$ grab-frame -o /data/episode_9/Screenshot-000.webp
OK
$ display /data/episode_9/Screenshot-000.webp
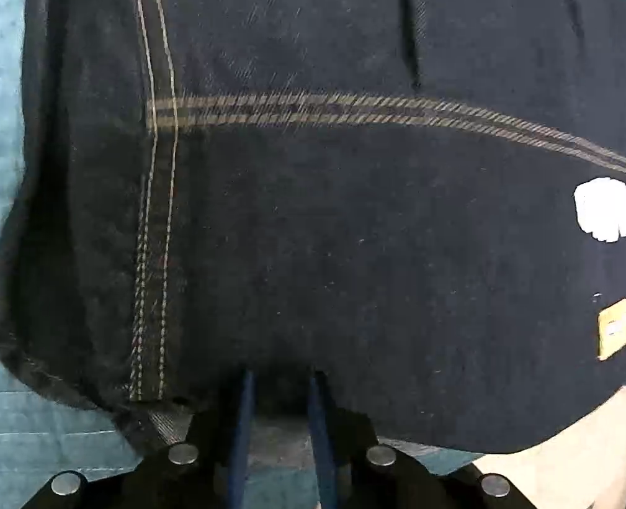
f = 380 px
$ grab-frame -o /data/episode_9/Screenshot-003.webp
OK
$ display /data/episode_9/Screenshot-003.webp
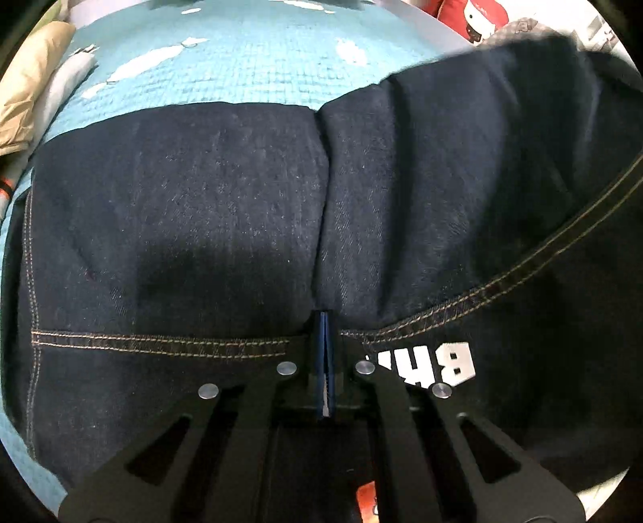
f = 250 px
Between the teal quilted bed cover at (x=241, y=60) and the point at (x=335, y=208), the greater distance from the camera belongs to the teal quilted bed cover at (x=241, y=60).
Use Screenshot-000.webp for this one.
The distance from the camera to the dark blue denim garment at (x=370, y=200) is 12.7 cm.
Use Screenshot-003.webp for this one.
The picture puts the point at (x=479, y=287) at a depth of 12.7 cm.
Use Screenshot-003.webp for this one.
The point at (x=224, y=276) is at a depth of 12.2 cm.
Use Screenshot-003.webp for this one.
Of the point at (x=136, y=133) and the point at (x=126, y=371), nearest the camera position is the point at (x=126, y=371).
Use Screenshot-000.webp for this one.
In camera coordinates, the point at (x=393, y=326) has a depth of 12.9 cm.
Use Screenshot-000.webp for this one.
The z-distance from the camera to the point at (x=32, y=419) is 10.0 cm.
